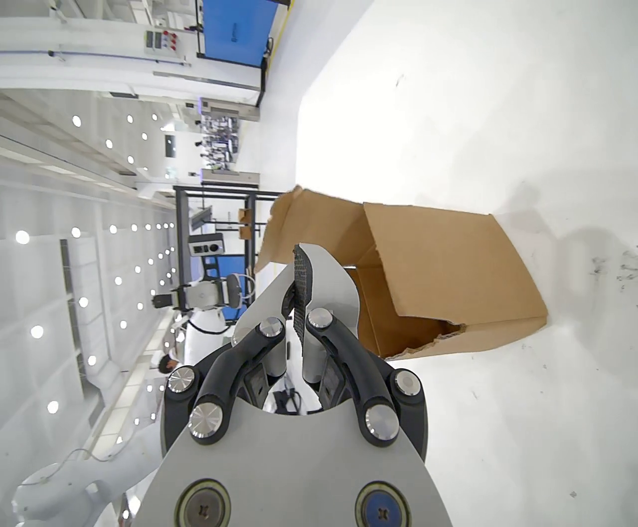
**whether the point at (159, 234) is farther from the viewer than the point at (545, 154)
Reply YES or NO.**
YES

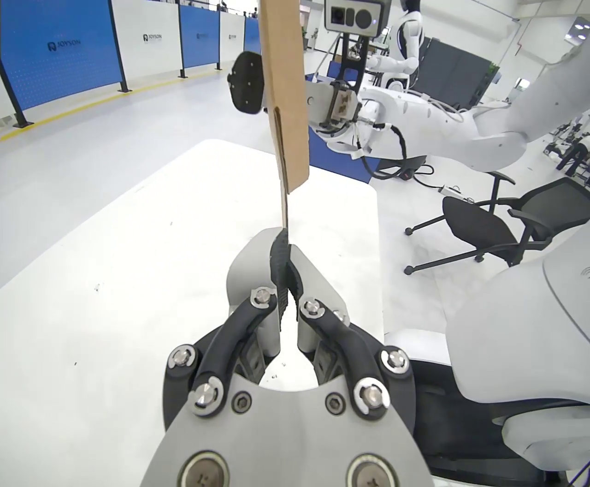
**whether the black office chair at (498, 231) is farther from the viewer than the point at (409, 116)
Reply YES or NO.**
YES

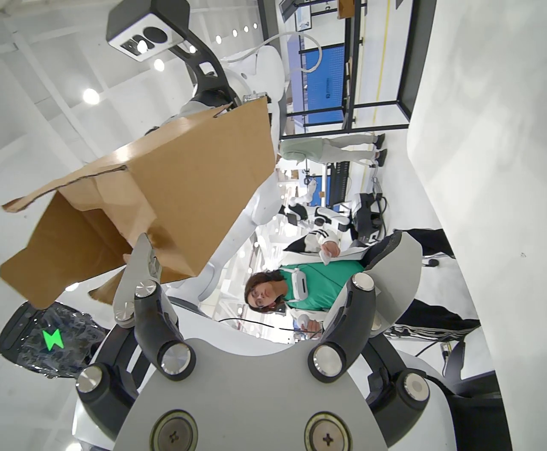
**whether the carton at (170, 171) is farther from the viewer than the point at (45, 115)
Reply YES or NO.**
NO

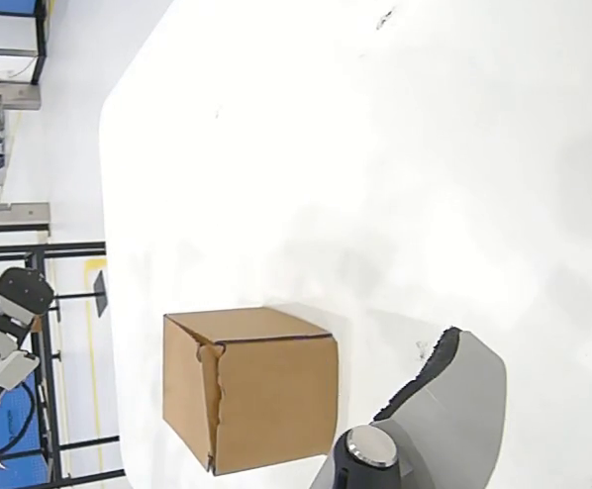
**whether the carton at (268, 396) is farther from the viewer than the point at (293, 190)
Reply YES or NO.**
NO

